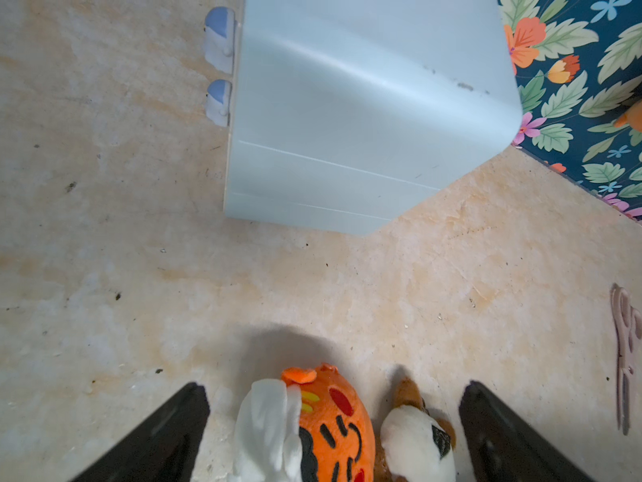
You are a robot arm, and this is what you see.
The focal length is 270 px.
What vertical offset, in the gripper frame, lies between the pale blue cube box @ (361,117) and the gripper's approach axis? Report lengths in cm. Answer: Up by 8cm
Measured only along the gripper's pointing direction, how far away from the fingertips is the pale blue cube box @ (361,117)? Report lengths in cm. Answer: 6cm
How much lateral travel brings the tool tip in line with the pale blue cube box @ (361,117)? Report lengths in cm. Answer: Right by 1cm
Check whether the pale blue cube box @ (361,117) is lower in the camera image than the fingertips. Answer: No
